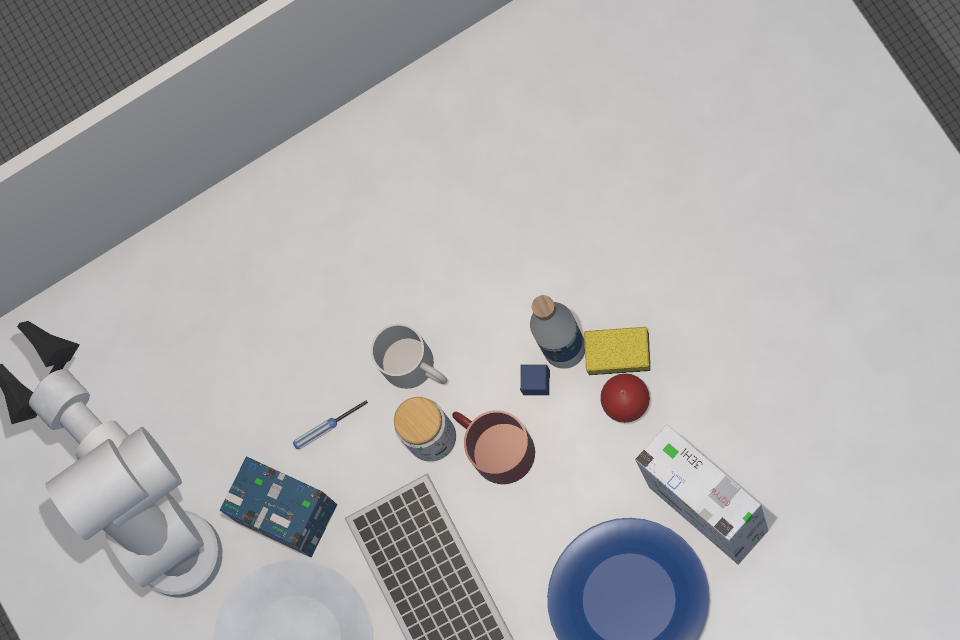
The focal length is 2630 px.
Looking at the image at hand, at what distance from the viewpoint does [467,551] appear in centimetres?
360.0

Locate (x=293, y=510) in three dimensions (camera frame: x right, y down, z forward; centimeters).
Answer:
(-25.2, 25.8, 356.2)

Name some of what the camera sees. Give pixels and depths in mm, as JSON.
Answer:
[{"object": "cube", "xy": [535, 380], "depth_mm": 3620}, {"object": "jar", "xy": [424, 429], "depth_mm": 3540}]

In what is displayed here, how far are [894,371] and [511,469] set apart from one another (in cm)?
53.9

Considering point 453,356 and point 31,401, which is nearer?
point 31,401

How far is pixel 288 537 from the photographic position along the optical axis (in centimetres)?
355.3

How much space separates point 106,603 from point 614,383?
30.48 inches

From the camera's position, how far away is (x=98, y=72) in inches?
183.94

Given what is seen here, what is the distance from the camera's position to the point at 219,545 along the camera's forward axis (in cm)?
364.9

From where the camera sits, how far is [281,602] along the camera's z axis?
3.631 metres

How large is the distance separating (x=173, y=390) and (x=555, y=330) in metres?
0.592

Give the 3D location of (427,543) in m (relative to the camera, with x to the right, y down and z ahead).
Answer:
(-0.072, 0.306, 3.606)

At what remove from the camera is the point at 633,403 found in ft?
11.709

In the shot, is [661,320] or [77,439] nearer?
[77,439]

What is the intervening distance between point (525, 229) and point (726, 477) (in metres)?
0.532

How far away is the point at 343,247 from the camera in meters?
3.748

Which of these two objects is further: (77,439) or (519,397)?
(519,397)

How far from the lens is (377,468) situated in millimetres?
3661
